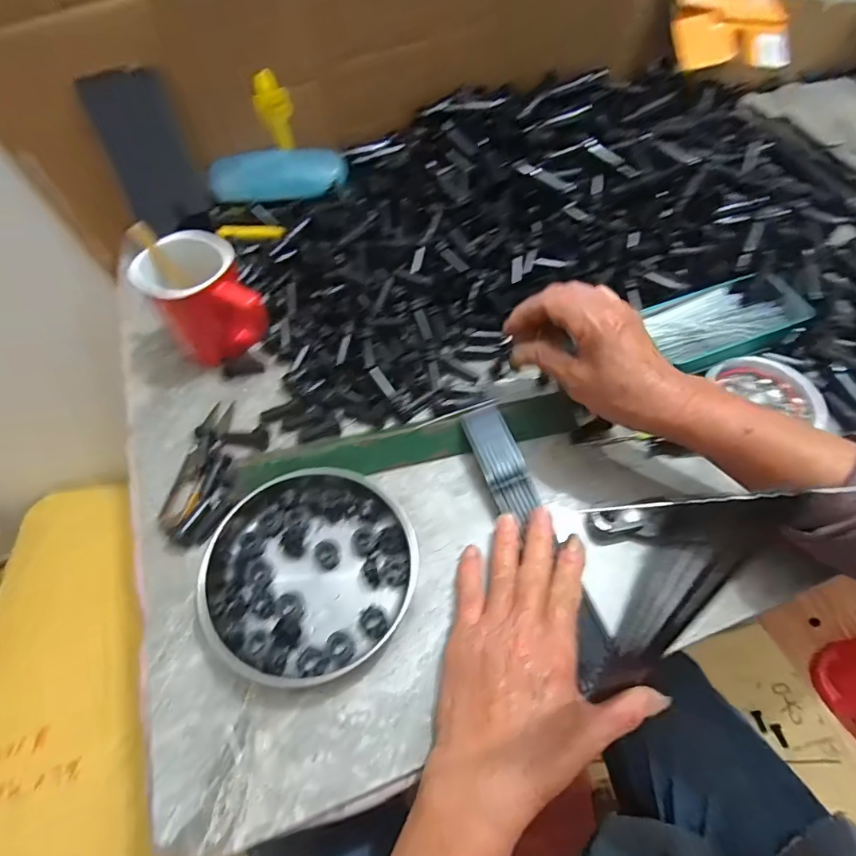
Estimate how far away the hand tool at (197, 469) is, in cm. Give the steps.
Opposite edges: (233, 402), (173, 545)
Real span across the line of sight ≈ 12.2 cm
Span in pixels = √((233 - 173)² + (545 - 402)²) = 155 px
Focal length ≈ 480 px
Depth = focal length · real span / span in pixels = 480 · 12.2 / 155 = 37.8 cm
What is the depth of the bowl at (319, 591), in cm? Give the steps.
Opposite edges: (197, 574), (418, 574)
Real span across the line of sight ≈ 15.3 cm
Span in pixels = 418 - 197 = 221 px
Depth = focal length · real span / span in pixels = 480 · 15.3 / 221 = 33.2 cm
